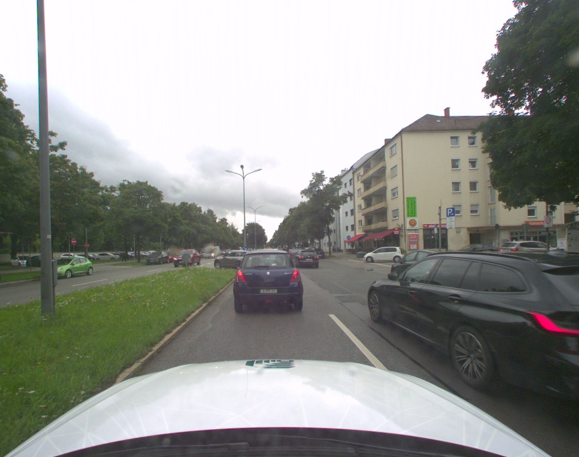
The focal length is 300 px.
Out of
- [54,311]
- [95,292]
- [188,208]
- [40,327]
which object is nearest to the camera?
[40,327]

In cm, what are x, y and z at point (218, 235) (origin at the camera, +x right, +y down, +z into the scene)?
(-1927, 187, 7822)

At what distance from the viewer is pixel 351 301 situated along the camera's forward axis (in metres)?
8.43

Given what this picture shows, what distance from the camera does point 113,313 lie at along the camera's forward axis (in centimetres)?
579

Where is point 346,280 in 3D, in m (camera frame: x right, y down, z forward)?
(2.58, 2.39, 13.84)

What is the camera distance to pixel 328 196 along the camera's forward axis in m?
41.3

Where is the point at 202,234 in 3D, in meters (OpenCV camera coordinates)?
(-19.10, 1.25, 62.93)

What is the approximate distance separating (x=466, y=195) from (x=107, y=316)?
133ft

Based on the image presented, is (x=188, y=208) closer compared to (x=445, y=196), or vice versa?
(x=445, y=196)

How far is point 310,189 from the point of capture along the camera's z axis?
134 feet

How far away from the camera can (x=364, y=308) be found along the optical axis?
7.24 m

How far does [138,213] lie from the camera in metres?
35.8

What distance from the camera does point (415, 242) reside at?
3634 centimetres

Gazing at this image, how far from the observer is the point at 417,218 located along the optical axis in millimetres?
36463

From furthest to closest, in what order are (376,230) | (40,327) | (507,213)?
1. (376,230)
2. (507,213)
3. (40,327)

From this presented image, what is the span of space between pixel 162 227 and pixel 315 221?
70.8 ft

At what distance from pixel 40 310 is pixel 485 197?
141 ft

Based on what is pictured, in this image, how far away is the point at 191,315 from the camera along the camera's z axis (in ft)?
20.4

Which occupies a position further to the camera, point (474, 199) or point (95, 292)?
point (474, 199)

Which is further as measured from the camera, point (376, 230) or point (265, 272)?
point (376, 230)

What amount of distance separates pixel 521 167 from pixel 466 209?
25005 millimetres

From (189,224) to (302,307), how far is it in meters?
53.5

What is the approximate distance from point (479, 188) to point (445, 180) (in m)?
4.30
